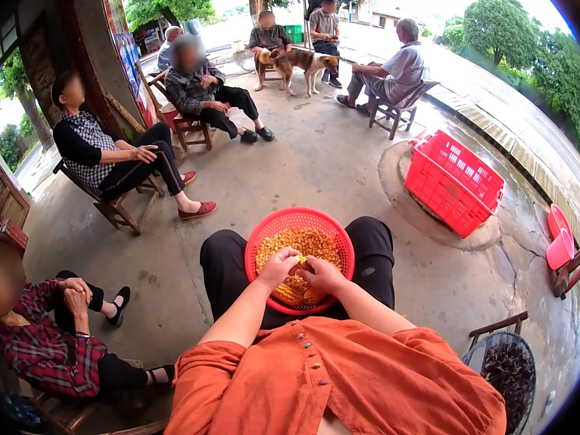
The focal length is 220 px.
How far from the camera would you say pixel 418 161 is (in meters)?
1.119

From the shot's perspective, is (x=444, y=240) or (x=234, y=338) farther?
(x=444, y=240)

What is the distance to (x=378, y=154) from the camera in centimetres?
164.9

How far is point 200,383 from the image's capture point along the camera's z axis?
0.809 ft

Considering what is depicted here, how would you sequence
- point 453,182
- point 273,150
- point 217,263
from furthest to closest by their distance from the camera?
point 273,150
point 453,182
point 217,263

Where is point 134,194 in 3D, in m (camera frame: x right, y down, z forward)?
(-1.197, -0.172, 1.412)

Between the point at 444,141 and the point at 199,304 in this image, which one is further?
the point at 444,141

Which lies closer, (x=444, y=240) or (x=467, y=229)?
(x=467, y=229)

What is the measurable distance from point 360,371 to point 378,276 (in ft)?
1.119

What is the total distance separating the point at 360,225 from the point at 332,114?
1764mm

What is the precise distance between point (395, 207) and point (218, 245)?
1.119 meters

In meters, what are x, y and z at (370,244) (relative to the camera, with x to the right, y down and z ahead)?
(0.227, 0.078, 0.602)

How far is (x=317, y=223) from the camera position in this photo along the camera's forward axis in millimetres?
712

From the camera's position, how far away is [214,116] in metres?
1.390

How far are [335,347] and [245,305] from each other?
0.220 meters

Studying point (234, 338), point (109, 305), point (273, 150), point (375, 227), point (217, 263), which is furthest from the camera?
point (273, 150)

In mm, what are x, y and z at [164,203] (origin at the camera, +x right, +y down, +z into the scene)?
(-834, -86, 1326)

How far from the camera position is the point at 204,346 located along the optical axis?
0.338 m

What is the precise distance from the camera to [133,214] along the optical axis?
4.267ft

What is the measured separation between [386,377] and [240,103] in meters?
1.646

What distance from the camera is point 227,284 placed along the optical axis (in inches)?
20.97

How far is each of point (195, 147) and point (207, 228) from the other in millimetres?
861

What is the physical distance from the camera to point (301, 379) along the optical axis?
0.252m
